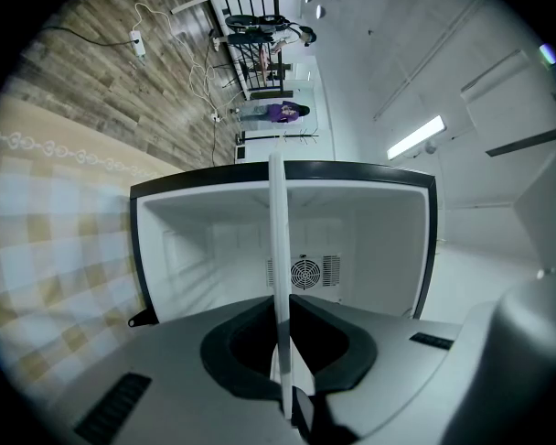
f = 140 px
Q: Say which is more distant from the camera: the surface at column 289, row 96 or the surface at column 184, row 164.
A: The surface at column 289, row 96, I'd say.
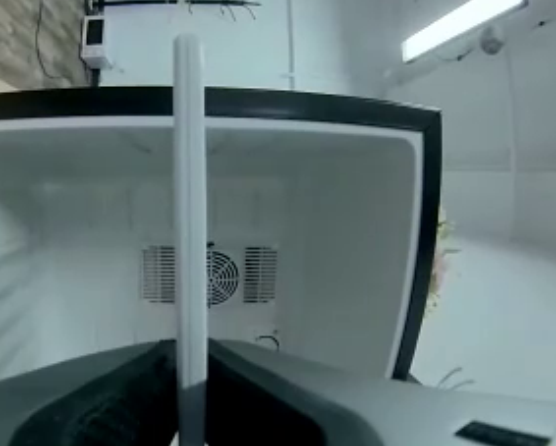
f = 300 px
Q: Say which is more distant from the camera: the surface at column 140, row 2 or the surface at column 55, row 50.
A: The surface at column 140, row 2, I'd say.
